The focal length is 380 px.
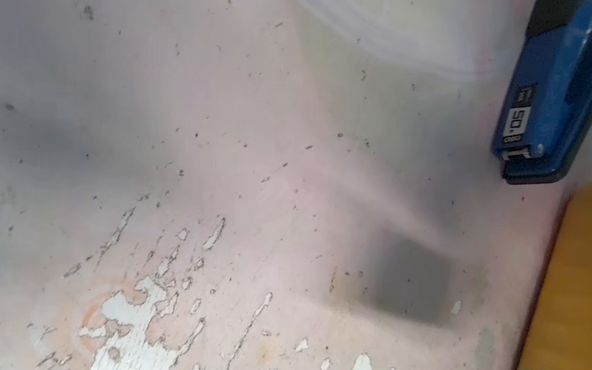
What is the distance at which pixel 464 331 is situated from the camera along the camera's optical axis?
312 mm

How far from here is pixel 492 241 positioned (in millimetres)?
326

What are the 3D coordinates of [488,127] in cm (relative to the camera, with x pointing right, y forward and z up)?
(12.6, 30.9, 3.4)

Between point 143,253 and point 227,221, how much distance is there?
42 millimetres

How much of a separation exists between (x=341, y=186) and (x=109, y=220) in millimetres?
125

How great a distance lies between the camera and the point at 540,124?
0.30 meters

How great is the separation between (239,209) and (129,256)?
54mm

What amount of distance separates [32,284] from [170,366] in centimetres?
6.9

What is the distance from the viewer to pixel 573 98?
316mm

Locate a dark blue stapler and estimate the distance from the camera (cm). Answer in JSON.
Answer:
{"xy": [564, 81], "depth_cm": 30.8}

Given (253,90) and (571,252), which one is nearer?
(253,90)

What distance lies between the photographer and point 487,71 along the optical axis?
0.30 m

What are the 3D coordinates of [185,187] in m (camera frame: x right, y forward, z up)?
(-0.048, 0.158, -0.001)

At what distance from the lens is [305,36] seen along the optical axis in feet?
0.65

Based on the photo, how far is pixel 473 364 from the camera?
324mm

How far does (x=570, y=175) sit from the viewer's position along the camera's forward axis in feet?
1.32

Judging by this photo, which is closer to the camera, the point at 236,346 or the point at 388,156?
the point at 236,346

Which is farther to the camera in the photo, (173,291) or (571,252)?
(571,252)
